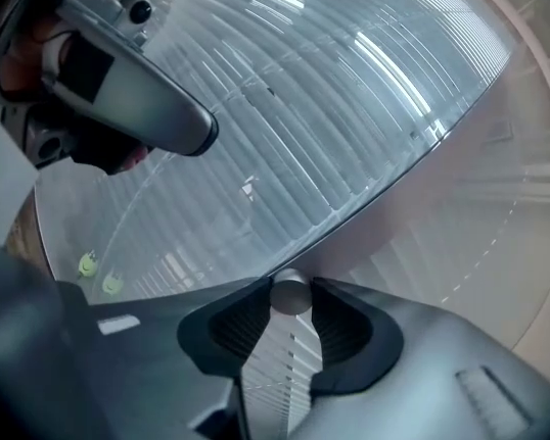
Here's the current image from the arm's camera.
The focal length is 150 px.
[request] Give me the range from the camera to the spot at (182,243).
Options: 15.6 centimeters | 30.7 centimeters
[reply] 15.6 centimeters
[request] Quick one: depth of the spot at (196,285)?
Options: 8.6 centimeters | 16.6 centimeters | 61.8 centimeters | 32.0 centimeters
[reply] 16.6 centimeters
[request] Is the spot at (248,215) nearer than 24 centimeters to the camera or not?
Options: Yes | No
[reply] Yes
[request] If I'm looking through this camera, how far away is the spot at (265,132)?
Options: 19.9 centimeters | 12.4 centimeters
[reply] 12.4 centimeters
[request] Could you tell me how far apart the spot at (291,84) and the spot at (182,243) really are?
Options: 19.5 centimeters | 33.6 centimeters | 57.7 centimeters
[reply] 19.5 centimeters
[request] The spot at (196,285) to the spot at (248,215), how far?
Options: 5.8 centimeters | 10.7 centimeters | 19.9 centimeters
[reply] 10.7 centimeters
